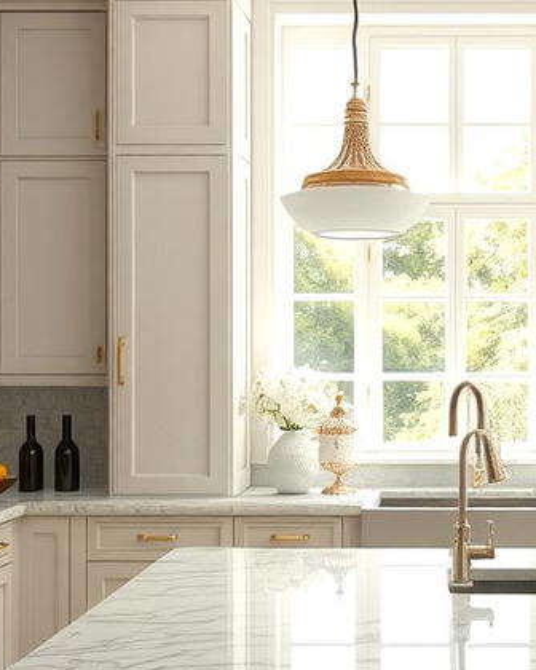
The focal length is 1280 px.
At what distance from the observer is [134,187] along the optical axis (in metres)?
4.88

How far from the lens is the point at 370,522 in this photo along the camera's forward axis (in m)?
4.55

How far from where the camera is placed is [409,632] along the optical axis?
2.40 metres

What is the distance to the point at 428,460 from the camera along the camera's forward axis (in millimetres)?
5207

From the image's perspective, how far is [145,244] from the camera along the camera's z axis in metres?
4.87

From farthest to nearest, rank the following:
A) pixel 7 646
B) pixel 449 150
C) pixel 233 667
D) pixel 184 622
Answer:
pixel 449 150
pixel 7 646
pixel 184 622
pixel 233 667

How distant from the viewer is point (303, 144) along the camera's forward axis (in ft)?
17.9

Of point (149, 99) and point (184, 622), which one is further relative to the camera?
point (149, 99)

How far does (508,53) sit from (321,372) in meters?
1.56

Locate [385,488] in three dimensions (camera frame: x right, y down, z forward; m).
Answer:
(0.48, 0.63, 5.15)

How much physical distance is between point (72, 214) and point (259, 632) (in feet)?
9.71

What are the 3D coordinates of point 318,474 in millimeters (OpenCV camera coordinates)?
(198, 548, 4999)

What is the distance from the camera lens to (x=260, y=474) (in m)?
5.26

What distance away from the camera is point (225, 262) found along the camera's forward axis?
15.9 ft

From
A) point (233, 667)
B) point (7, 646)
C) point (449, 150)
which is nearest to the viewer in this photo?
point (233, 667)

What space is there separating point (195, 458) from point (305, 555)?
1518 millimetres

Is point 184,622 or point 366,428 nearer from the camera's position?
point 184,622

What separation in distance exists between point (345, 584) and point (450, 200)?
2.73 metres

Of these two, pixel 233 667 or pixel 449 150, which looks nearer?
pixel 233 667

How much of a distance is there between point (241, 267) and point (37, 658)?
2.91 metres

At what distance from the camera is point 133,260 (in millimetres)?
4871

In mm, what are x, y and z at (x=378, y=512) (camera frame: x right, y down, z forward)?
(397, 637, 4541)

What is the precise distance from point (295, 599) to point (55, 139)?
9.31ft
